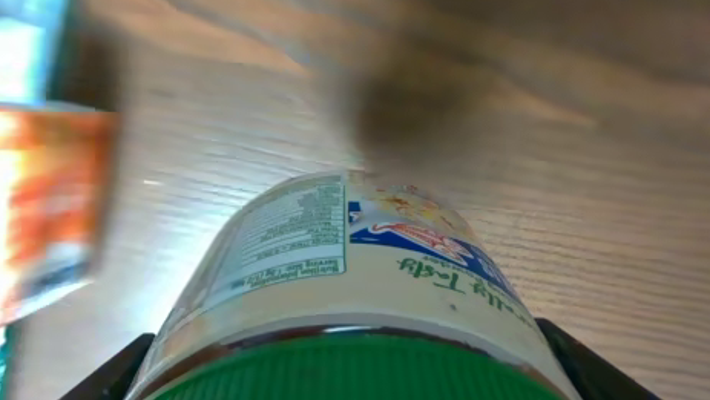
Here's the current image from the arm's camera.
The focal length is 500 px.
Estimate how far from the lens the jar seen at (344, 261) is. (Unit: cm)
Its depth is about 7.8cm.
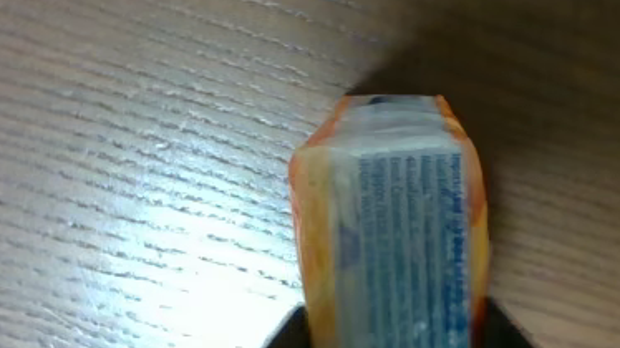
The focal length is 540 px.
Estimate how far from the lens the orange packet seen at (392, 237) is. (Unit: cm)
Its depth is about 7.3cm.
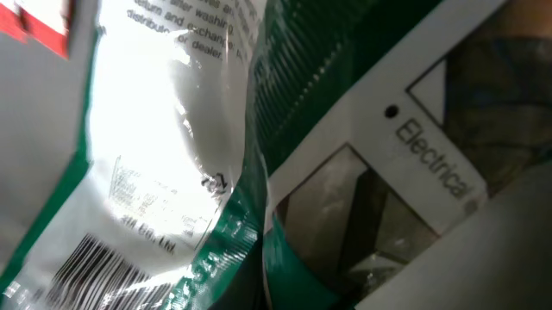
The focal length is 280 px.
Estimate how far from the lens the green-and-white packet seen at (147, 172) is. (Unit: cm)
Its depth is about 12.3cm.
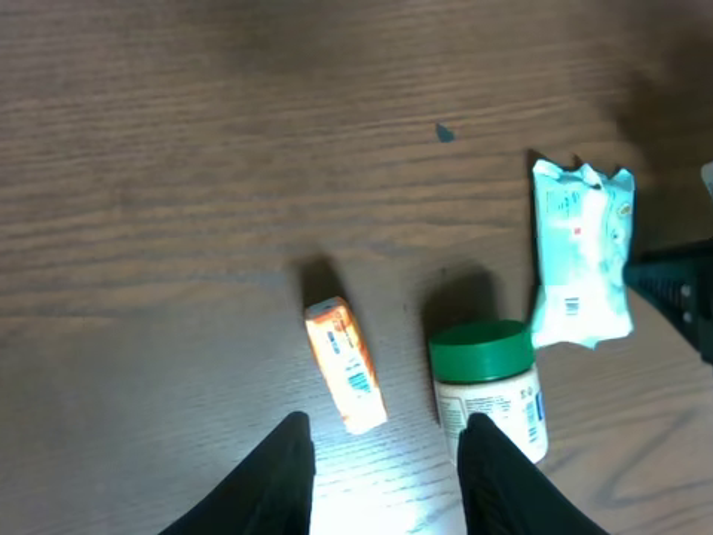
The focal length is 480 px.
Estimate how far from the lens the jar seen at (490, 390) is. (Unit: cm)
Its depth is about 28.0cm.
